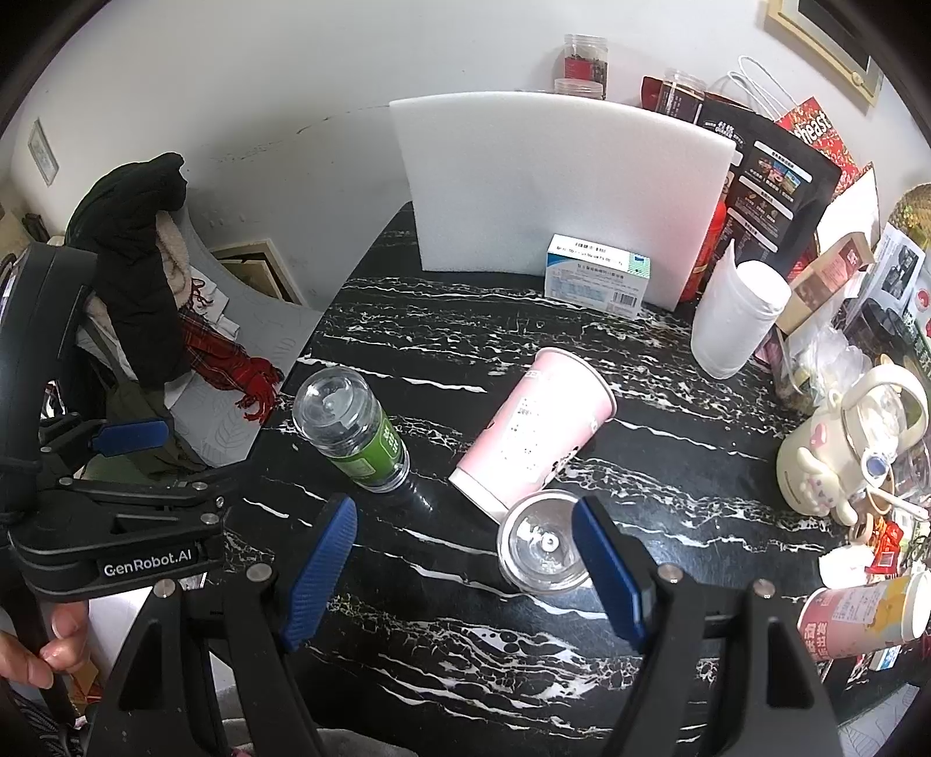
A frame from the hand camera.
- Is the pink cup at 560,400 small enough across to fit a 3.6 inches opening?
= yep
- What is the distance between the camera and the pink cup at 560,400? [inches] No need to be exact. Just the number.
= 11
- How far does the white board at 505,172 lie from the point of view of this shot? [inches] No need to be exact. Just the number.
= 13
